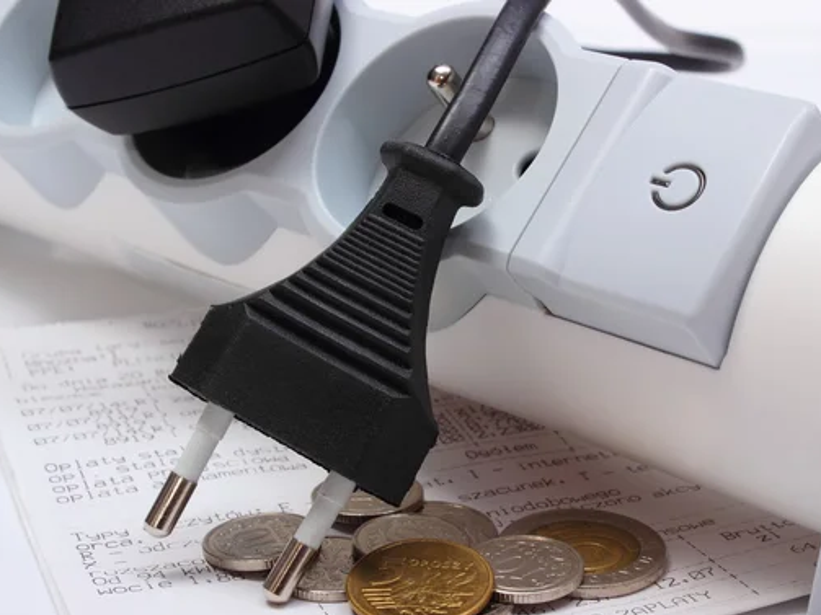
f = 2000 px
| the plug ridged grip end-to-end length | 1.6 in |
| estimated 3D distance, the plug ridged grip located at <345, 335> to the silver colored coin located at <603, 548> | 1.8 in |
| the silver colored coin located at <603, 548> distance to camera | 10.4 in |
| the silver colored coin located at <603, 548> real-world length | 0.8 in |
